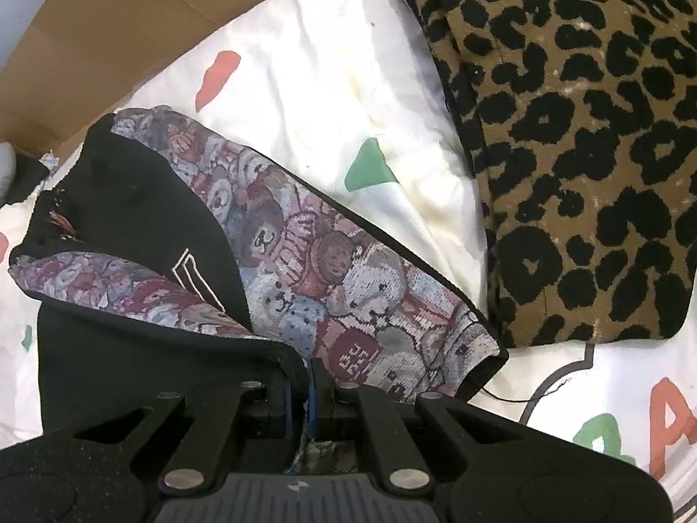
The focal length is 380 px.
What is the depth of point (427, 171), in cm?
19.4
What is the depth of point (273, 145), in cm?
27.2
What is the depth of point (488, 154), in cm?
15.7
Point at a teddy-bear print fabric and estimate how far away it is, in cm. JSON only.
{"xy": [325, 289], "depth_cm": 20.3}
